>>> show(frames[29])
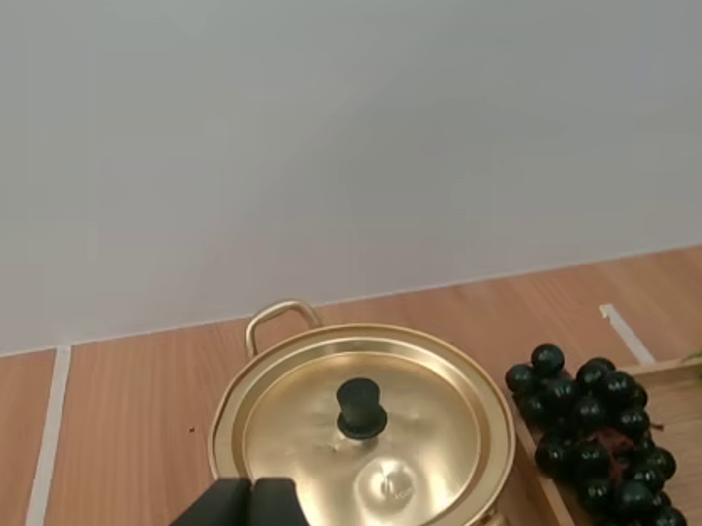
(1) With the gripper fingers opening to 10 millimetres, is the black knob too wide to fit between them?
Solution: yes
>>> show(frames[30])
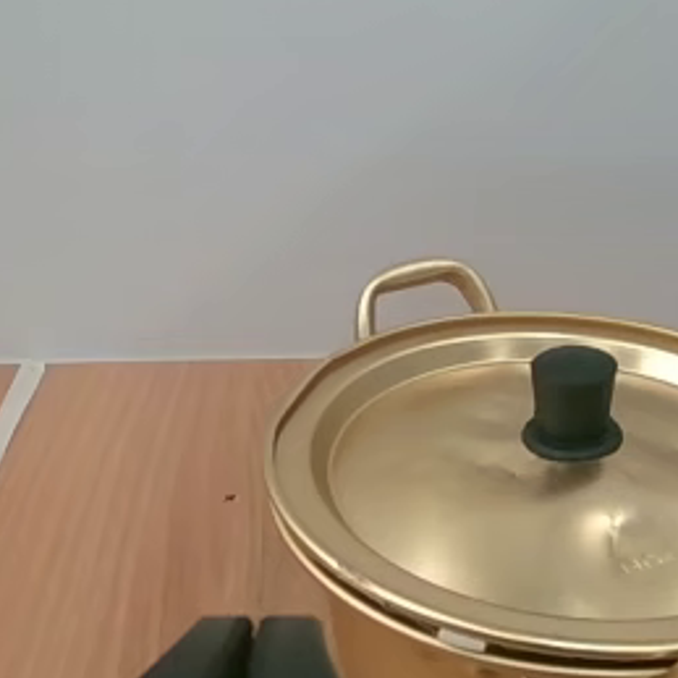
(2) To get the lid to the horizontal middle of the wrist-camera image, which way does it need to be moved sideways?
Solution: left
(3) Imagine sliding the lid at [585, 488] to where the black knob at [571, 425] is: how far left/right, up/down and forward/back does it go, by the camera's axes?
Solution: left 2 millimetres / up 16 millimetres / forward 7 millimetres
